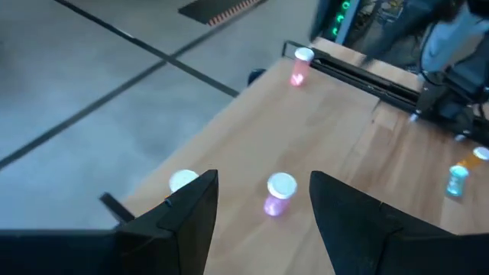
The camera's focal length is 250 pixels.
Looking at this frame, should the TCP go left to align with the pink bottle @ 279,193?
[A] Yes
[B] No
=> B
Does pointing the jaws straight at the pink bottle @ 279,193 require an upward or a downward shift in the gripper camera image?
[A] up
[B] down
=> B
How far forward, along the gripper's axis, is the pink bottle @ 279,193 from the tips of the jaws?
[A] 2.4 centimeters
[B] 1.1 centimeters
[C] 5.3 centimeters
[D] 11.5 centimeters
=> D
